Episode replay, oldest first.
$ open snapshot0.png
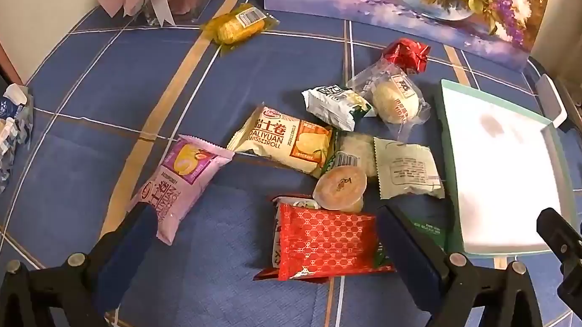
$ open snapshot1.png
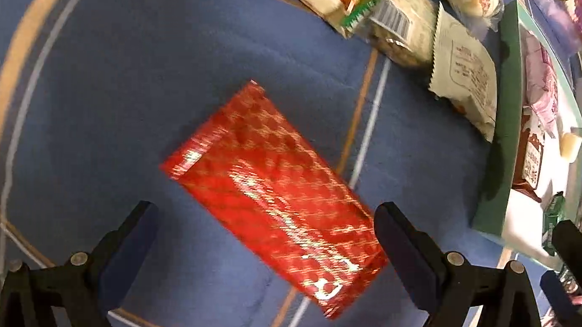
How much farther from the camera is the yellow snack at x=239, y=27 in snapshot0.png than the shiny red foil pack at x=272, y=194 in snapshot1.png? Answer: 23.4cm
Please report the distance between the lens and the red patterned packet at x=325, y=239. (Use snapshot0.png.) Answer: 18.6cm
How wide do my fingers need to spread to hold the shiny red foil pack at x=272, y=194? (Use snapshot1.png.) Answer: 5.7cm
